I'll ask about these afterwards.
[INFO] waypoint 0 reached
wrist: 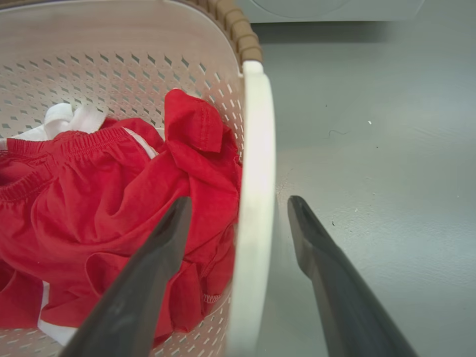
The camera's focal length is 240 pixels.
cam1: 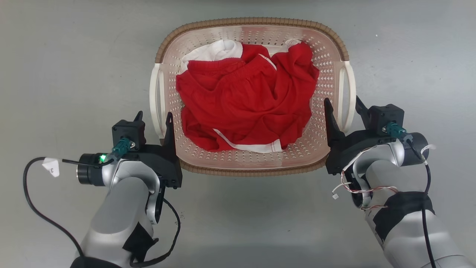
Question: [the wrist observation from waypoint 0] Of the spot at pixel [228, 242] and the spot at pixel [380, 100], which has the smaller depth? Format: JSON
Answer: {"answer": "spot at pixel [228, 242]"}

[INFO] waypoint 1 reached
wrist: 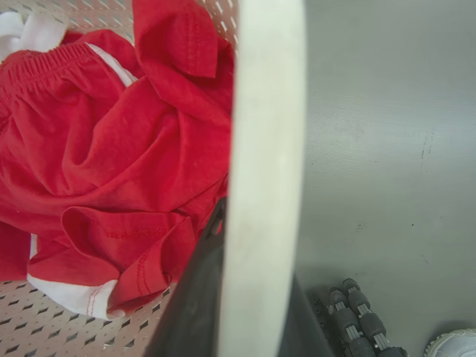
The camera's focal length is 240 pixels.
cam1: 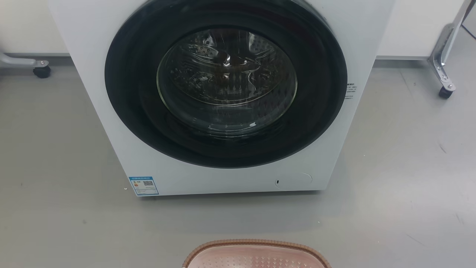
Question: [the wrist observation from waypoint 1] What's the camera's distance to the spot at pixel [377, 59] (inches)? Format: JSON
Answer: {"answer_in": 12.0}

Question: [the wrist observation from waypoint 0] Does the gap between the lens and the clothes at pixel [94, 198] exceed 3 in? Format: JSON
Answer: {"answer": true}

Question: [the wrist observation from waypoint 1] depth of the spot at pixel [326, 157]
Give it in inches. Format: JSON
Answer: {"answer_in": 12.8}

